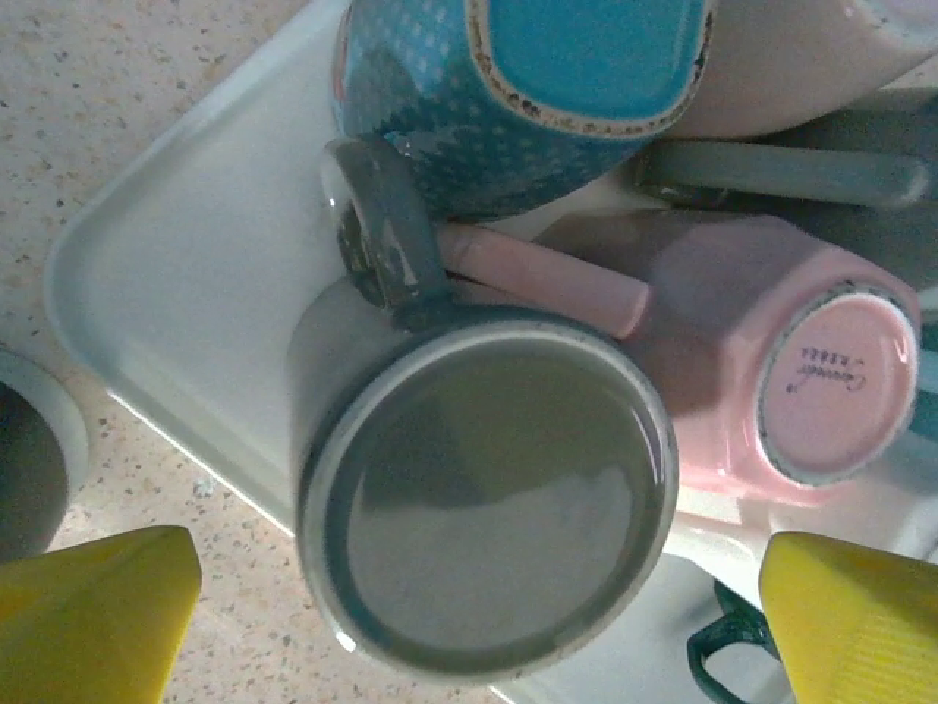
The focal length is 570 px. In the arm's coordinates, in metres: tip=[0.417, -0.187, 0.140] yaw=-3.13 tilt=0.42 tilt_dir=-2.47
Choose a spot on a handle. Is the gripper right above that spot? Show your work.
Handle: at (389, 250)
Going straight down, the gripper lands at: (453, 522)
Error right in the image ~ -0.005 m
Error up in the image ~ 0.048 m
Image right, in the arm's axes = (cos(yaw), sin(yaw)) = (cos(-3.13), sin(-3.13)) = (-1.000, -0.012)
Image up, in the arm's axes = (-sin(yaw), cos(yaw)) = (0.012, -1.000)
Move = error right * image right + error up * image up = -0.005 * (-1.000, -0.012) + 0.048 * (0.012, -1.000) = (0.006, -0.048) m
Target = tip + move = (0.417, -0.187) + (0.006, -0.048) = (0.423, -0.235) m
Length of the move = sqrt(0.006**2 + (-0.048)**2) = 0.048 m
Lined up (within 0.02 m)? 0.048 >= 0.02, so no
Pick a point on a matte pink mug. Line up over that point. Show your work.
Matte pink mug: at (773, 341)
Going straight down, the gripper lands at: (453, 522)
Error right in the image ~ 0.070 m
Error up in the image ~ 0.029 m
Image right, in the arm's axes = (cos(yaw), sin(yaw)) = (cos(-3.13), sin(-3.13)) = (-1.000, -0.012)
Image up, in the arm's axes = (-sin(yaw), cos(yaw)) = (0.012, -1.000)
Move = error right * image right + error up * image up = 0.070 * (-1.000, -0.012) + 0.029 * (0.012, -1.000) = (-0.070, -0.030) m
Target = tip + move = (0.417, -0.187) + (-0.070, -0.030) = (0.347, -0.217) m
Length of the move = sqrt((-0.070)**2 + (-0.030)**2) = 0.076 m
Lined up before moving (within 0.02 m)? 0.076 >= 0.02, so no
